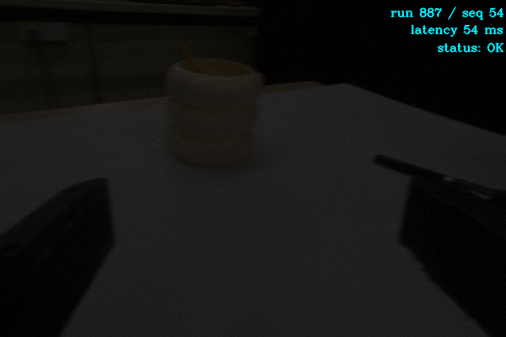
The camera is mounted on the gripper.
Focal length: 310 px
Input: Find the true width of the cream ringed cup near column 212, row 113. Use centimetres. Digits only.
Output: 9.7
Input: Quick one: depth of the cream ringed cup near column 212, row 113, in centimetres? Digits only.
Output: 30.2
